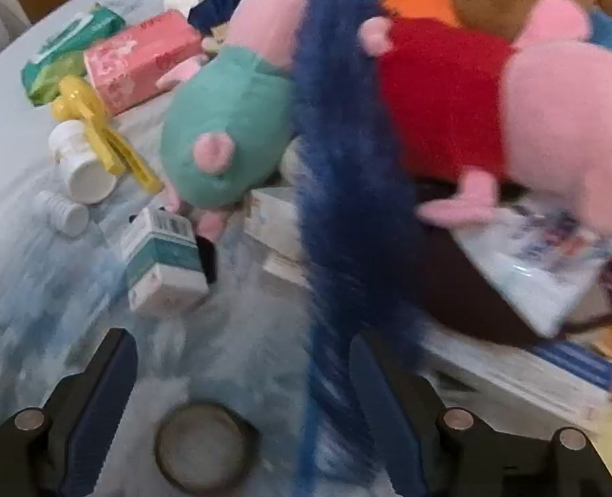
Question: Point to a teal box, then give the depth in mm.
Answer: column 161, row 265, 224 millimeters

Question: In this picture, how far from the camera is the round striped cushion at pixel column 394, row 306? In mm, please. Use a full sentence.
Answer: I don't see the round striped cushion anywhere in the frame.

